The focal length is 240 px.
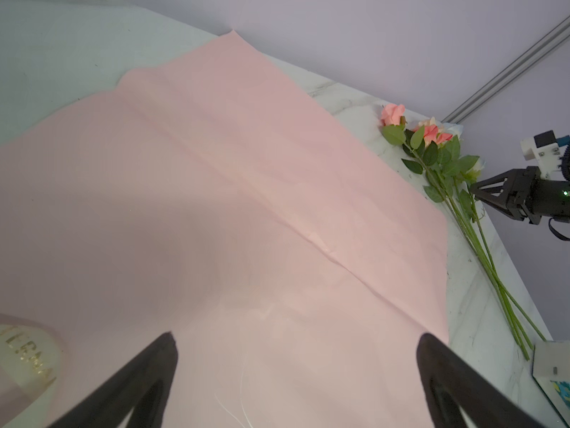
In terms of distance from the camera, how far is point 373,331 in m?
0.31

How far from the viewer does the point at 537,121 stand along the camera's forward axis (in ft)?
1.86

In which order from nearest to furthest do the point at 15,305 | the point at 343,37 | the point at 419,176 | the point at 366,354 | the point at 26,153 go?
the point at 15,305, the point at 26,153, the point at 366,354, the point at 343,37, the point at 419,176

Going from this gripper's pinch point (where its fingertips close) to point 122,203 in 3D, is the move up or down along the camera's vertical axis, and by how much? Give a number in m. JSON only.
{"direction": "up", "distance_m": 0.059}

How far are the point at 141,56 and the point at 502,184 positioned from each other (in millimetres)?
644

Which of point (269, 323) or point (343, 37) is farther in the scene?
point (343, 37)

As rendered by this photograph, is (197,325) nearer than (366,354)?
Yes

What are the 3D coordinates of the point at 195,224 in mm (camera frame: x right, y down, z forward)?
(-96, 11, 268)

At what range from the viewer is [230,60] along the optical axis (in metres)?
0.40

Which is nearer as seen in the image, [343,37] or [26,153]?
[26,153]

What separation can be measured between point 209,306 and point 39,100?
257 mm

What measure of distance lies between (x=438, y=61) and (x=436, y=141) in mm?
194

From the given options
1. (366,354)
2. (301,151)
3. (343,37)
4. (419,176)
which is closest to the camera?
(366,354)

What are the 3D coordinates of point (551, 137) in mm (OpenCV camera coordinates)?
(451, -120, 376)

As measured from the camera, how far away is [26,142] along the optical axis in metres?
0.24

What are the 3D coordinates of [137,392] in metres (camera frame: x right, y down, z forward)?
(-0.044, 0.050, 0.076)

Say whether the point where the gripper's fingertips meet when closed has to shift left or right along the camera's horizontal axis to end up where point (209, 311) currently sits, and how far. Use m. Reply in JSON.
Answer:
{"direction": "left", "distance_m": 0.078}

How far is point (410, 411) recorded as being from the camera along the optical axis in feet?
0.93

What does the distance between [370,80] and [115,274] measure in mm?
612

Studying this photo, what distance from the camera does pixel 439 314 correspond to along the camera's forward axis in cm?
37.1

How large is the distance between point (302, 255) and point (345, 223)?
97mm

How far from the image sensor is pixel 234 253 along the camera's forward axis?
0.895 ft

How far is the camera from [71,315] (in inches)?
7.86

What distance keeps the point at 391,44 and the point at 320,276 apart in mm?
496

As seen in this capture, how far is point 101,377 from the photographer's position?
192mm

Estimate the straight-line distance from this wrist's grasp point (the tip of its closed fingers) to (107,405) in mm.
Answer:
59

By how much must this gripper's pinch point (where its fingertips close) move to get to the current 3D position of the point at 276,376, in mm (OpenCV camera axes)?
(-13, 100, 145)
